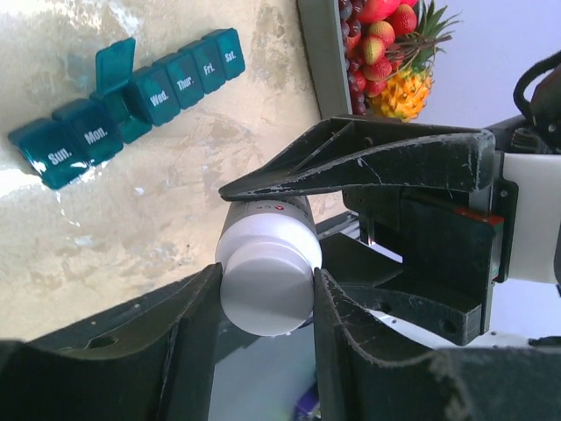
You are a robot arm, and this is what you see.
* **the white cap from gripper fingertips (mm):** 16
